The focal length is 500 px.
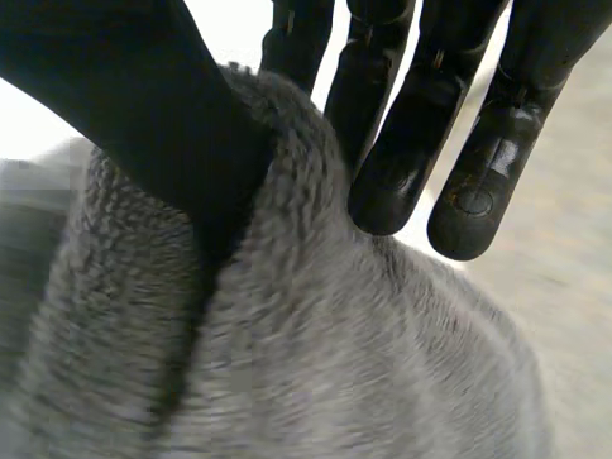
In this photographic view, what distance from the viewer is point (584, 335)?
0.592 metres

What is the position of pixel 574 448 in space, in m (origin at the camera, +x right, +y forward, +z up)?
(0.306, 0.553, -0.249)

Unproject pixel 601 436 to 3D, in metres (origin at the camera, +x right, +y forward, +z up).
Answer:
(0.329, 0.542, -0.231)

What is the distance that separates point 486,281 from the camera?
2.298 ft

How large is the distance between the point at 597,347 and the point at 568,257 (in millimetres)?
120

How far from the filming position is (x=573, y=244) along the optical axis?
25.34 inches

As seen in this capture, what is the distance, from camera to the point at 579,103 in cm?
71.7

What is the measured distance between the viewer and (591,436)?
0.548 metres

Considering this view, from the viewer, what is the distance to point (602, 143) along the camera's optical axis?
2.204ft

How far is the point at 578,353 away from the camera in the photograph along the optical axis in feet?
1.934

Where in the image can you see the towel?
(326,426)

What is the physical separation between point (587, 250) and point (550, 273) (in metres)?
0.052

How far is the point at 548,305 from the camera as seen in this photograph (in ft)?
2.080
